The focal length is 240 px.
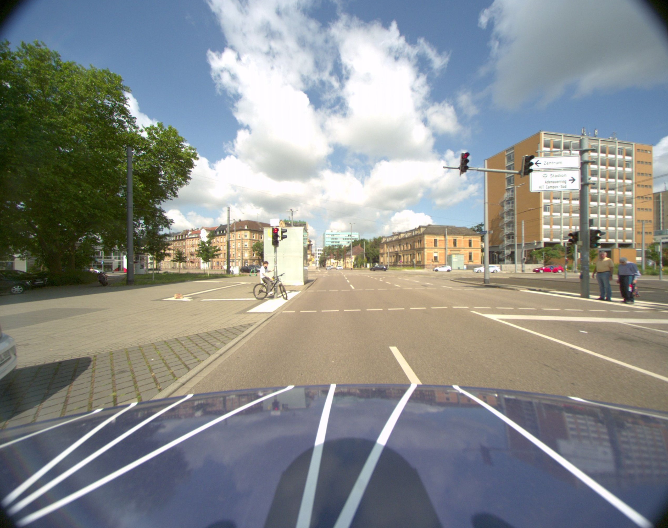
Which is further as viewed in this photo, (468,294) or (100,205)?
(100,205)

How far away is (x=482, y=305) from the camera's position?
8782mm

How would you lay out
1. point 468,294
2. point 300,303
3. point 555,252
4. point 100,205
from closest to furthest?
1. point 300,303
2. point 468,294
3. point 100,205
4. point 555,252

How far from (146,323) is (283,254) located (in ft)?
33.3

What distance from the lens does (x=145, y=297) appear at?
494 inches

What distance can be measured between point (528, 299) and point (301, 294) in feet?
34.9

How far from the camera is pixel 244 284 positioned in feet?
67.1

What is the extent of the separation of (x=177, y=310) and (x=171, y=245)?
14.6m

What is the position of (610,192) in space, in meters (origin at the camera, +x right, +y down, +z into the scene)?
(82.76, -21.28, 71.51)

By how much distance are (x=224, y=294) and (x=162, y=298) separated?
9.56 ft

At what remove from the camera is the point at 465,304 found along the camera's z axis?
29.4ft

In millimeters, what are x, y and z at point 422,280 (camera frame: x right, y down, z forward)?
(8823, 1631, 23763)

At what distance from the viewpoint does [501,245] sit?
3091 inches

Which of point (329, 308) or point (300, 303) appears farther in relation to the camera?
point (300, 303)

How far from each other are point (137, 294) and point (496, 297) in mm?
18663

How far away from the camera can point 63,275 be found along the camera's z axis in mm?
21597

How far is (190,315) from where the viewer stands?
27.3 ft

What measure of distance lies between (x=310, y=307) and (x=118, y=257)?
262 ft

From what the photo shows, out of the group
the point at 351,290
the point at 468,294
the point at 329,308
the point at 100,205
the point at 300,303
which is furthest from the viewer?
the point at 100,205

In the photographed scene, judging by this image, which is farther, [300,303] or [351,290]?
[351,290]

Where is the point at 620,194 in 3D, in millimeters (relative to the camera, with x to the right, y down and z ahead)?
(86761, -20898, 72296)

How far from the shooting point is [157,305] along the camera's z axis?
33.7 feet

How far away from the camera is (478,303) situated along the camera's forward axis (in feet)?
30.1
